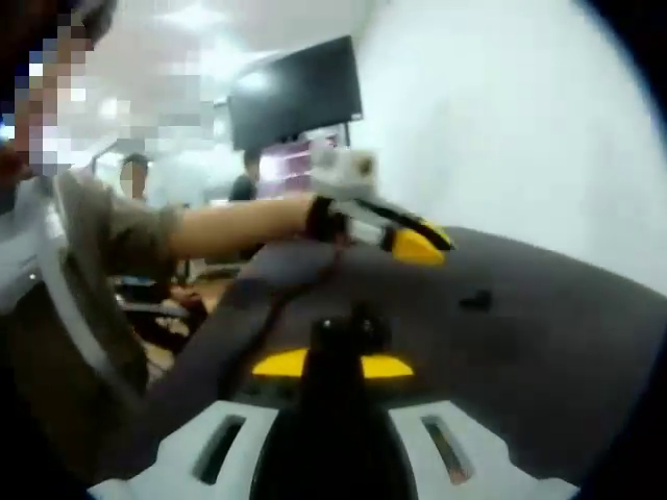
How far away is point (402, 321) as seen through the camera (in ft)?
0.602

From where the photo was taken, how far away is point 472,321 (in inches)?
6.45

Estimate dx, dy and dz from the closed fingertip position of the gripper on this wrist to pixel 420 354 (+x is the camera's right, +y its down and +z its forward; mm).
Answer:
(51, 18, 8)

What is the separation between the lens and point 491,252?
0.375 meters

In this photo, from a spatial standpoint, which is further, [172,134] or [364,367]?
[172,134]

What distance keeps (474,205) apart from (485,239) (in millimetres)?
216

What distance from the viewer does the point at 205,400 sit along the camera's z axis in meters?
0.096

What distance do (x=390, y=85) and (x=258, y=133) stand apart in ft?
2.939

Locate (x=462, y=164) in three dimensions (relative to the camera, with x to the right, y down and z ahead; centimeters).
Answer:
(47.8, -32.5, 67.2)

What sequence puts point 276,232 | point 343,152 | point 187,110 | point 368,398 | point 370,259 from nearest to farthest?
point 368,398 < point 343,152 < point 276,232 < point 370,259 < point 187,110

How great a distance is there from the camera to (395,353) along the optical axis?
14.2 centimetres

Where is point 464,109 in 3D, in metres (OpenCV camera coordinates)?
(0.465, -0.503, 0.560)

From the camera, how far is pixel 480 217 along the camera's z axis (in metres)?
0.632

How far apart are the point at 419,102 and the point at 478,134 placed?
440 millimetres

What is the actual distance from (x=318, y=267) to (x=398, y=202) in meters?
1.136

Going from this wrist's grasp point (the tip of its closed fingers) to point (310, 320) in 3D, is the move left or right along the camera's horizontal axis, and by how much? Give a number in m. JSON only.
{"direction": "left", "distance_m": 0.033}

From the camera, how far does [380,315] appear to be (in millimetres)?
199

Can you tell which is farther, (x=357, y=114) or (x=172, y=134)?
(x=172, y=134)

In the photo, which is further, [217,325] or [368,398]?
[217,325]

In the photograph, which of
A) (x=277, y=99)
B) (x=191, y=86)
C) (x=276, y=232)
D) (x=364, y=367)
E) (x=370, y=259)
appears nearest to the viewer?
(x=364, y=367)

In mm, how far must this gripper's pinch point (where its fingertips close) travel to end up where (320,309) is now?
96

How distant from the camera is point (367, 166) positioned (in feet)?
0.852

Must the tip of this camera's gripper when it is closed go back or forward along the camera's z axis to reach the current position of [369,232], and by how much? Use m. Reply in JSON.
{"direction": "forward", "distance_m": 0.103}

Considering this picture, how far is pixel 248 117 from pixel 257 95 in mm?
111

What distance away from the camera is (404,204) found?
4.133 ft

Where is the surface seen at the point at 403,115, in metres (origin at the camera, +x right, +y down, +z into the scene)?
(0.394, -0.762, 1.016)

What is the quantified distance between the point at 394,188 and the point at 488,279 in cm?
123.7
